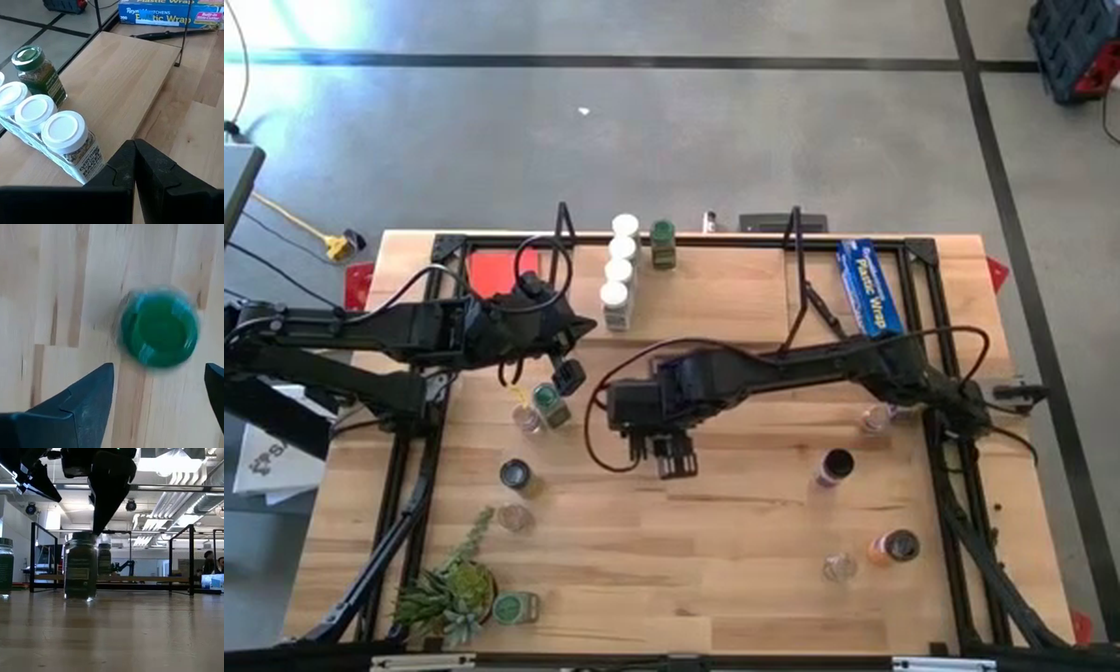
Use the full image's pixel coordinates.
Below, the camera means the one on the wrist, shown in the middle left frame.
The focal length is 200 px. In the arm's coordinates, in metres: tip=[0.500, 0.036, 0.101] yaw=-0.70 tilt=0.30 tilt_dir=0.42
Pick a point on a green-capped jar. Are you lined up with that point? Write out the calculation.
Green-capped jar: at (157, 334)
Where the gripper would land: (160, 371)
Offset right in the picture ~ -0.002 m
Offset up in the picture ~ 0.019 m
Picture right, in the arm's axes = (cos(yaw), sin(yaw)) = (cos(-0.70), sin(-0.70)) = (0.765, -0.644)
Picture up, in the arm's axes = (-sin(yaw), cos(yaw)) = (0.644, 0.765)
Move = offset right * picture right + offset up * picture up = -0.002 * (0.765, -0.644) + 0.019 * (0.644, 0.765) = (0.011, 0.016) m
Target = tip + move = (0.500, 0.036) + (0.011, 0.016) = (0.511, 0.052) m
Distance to move = sqrt(0.011**2 + 0.016**2) = 0.019 m
Lined up (within 0.02 m)? 0.019 < 0.02, so yes
